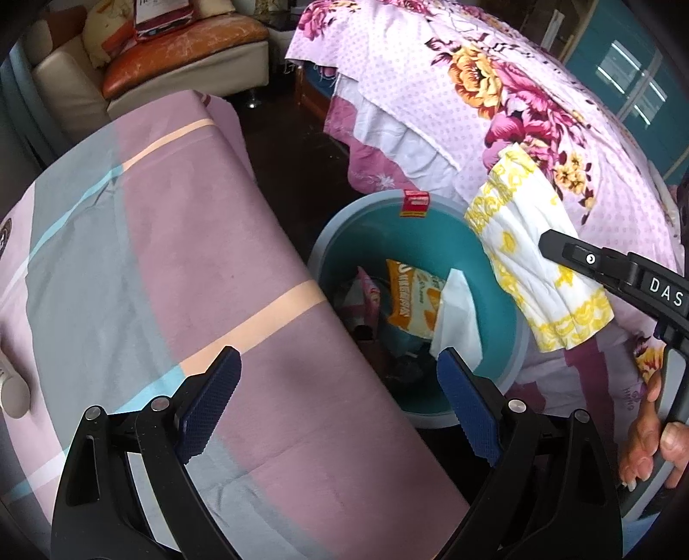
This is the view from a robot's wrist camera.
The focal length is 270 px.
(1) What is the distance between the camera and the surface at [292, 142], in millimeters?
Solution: About 919 mm from the camera.
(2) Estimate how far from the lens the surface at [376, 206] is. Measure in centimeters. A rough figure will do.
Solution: I'd say 26 cm.
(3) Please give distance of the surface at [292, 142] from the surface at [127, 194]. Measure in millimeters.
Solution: About 884 mm apart.
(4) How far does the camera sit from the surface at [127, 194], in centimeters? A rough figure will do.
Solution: It's roughly 16 cm from the lens.
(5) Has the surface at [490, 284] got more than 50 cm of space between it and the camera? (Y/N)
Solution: N
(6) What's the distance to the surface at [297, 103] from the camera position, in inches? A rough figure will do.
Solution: 29 in from the camera.
